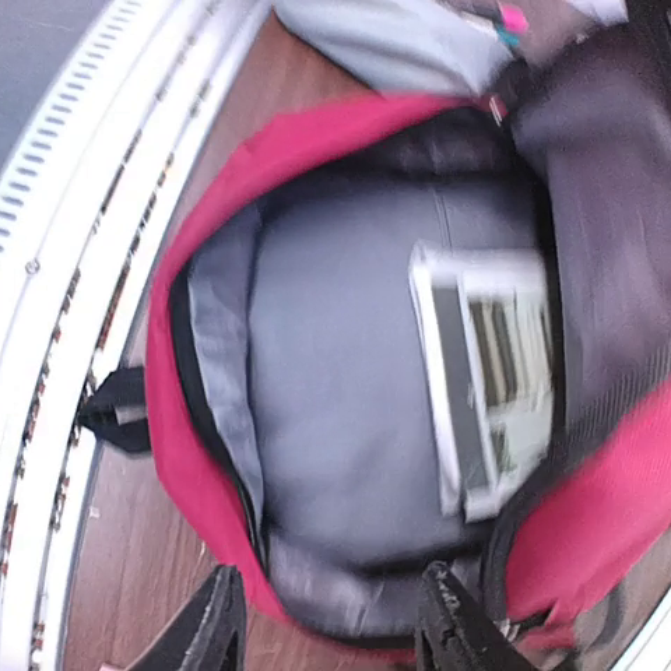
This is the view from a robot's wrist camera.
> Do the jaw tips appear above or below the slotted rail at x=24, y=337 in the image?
Below
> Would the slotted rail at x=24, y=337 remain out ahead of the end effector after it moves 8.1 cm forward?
Yes
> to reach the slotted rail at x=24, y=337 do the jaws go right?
No
